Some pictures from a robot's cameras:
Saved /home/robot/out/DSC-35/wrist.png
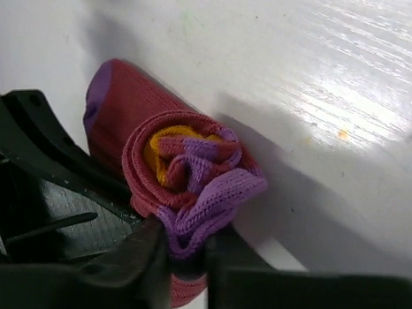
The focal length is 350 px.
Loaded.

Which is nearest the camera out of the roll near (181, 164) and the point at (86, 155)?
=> the roll near (181, 164)
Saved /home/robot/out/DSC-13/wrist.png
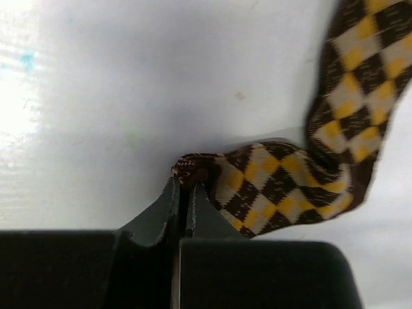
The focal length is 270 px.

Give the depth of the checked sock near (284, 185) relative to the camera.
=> approx. 18.2 cm
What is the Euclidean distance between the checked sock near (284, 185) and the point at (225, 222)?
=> approx. 10.5 cm
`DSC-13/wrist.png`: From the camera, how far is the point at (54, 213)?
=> approx. 14.8 cm
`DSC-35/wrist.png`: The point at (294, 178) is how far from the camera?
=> approx. 12.9 cm
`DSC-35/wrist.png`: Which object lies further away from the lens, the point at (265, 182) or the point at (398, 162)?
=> the point at (265, 182)
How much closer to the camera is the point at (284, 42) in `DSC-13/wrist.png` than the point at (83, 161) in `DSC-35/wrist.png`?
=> 3.4 cm
